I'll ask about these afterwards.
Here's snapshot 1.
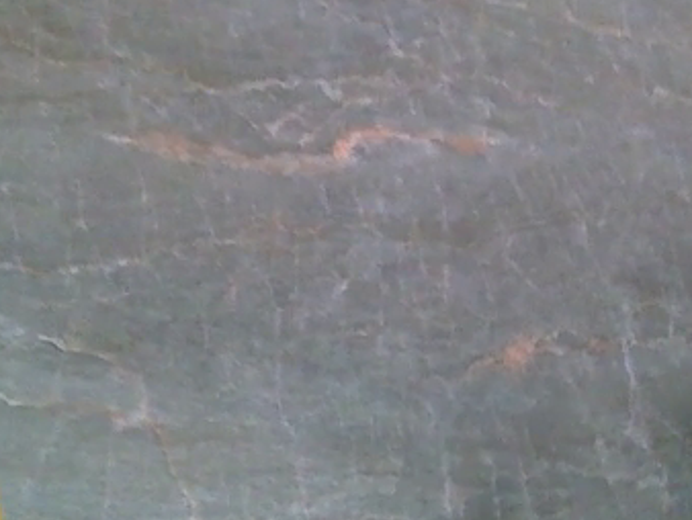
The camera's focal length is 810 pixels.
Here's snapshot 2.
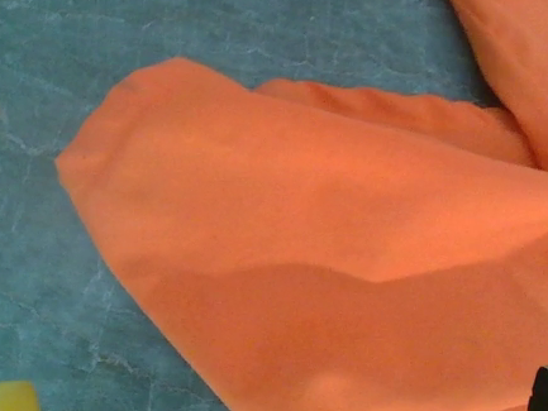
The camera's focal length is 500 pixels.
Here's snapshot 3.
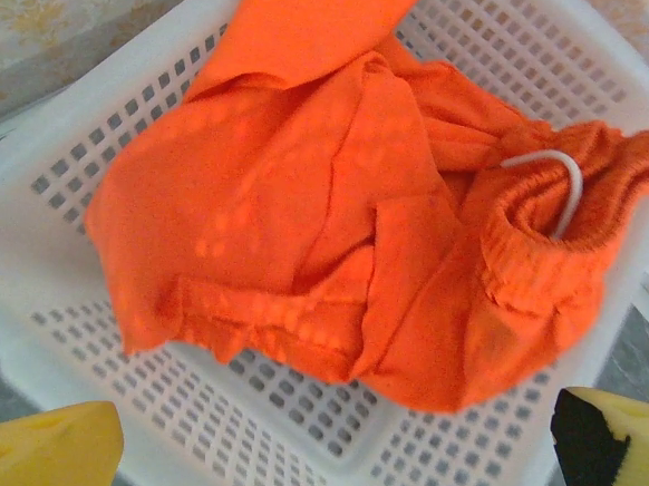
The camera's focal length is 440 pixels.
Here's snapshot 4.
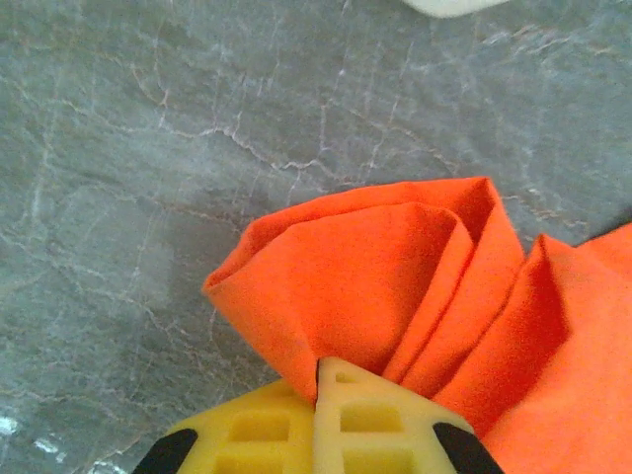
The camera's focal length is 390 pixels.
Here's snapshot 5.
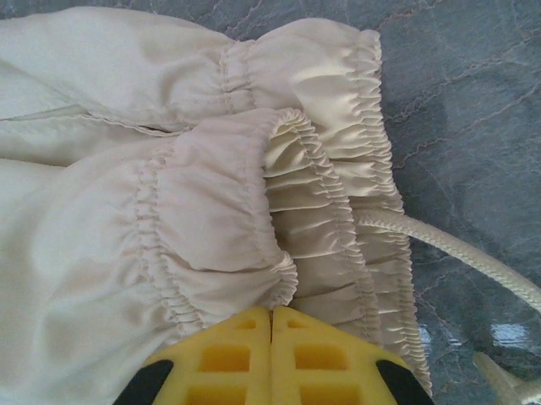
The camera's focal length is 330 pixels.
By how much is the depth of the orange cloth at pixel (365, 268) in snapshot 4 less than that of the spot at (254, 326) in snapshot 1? 18.3 cm
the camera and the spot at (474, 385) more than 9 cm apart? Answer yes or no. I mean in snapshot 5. Yes
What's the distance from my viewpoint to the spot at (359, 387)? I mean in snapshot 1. About 30.2 cm
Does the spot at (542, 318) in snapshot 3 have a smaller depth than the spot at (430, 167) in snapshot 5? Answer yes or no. No
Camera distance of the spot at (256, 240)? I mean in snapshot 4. About 10.5 cm
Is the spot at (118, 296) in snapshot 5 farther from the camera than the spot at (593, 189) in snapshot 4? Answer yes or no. No
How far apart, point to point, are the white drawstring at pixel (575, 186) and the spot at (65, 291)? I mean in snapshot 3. About 25.6 cm
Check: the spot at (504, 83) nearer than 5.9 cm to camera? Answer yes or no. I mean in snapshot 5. No
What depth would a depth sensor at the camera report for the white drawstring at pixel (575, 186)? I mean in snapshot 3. About 22.5 cm
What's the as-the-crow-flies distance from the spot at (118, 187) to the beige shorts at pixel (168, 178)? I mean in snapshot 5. About 1.9 cm
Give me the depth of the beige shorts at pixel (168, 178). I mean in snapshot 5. About 9.6 cm
